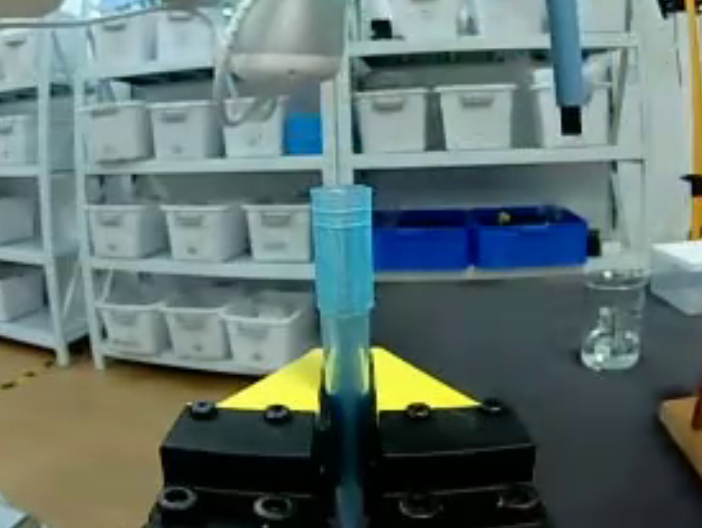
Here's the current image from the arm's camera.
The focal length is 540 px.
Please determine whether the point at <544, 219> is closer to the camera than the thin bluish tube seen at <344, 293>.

No.

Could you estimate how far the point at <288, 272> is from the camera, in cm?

Approximately 212.1 cm.

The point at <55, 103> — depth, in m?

Approximately 2.305 m.

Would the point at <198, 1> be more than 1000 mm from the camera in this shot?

No.

